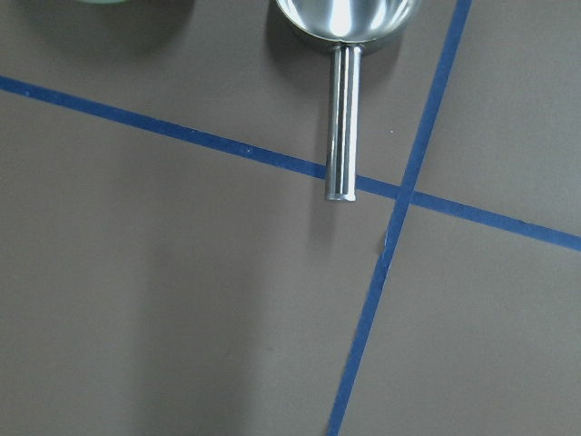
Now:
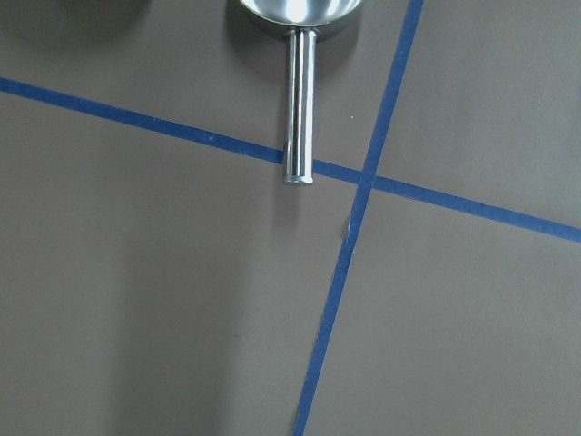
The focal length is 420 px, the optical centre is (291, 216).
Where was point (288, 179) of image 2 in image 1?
[331, 196]
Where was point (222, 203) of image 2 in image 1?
[259, 215]
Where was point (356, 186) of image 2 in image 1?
[393, 201]
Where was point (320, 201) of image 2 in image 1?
[357, 215]
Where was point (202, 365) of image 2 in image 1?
[235, 377]
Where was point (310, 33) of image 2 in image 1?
[356, 49]
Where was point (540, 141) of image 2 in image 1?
out of view
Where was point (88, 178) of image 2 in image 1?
[126, 188]
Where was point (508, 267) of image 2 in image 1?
[547, 286]
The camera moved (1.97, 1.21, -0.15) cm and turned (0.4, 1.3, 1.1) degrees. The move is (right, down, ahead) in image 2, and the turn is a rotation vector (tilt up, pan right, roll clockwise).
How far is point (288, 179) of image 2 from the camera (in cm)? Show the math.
Same point in image 1: (331, 196)
Lens distortion: small
Without the rotation = (331, 196) rotated by (-0.4, -1.3, -1.1) degrees = (321, 198)
Shift in x = 321 − 288 = 33 px
Pixels from centre = 321 − 291 = 30 px
Depth = (focal length × move right − pixels from centre × move ahead) / shift = (420 × 1.97 − 30 × (-0.15)) / 33 = (827.4 − (-4.5)) / 33 = 831.9 / 33 = 25.2 cm
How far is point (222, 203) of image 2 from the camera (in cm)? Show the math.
Same point in image 1: (259, 215)
Lens distortion: small
Without the rotation = (259, 215) rotated by (-0.4, -1.3, -1.1) degrees = (249, 219)
Shift in x = 249 − 222 = 27 px
Pixels from centre = 249 − 291 = -42 px
Depth = (focal length × move right − pixels from centre × move ahead) / shift = (420 × 1.97 − (-42) × (-0.15)) / 27 = (827.4 − 6.3) / 27 = 821.1 / 27 = 30.4 cm
